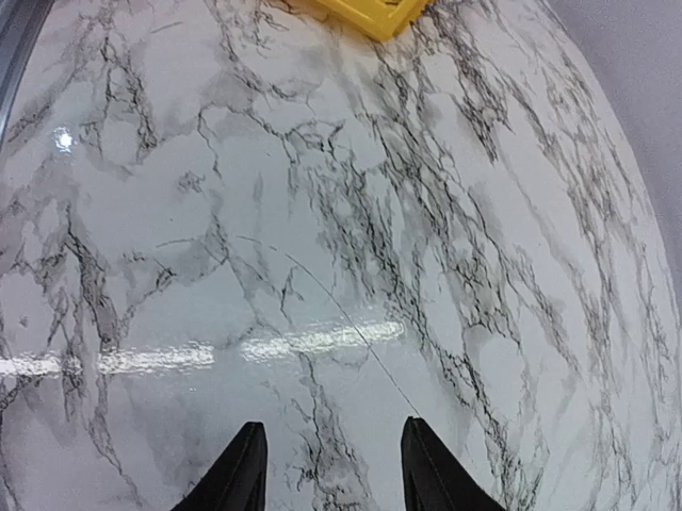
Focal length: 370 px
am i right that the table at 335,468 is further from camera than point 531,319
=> No.
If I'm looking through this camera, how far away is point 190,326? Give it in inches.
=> 7.4
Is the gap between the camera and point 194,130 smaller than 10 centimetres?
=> No.
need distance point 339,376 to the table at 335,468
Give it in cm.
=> 5.6
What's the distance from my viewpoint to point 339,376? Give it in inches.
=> 8.0
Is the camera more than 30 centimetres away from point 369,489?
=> No.
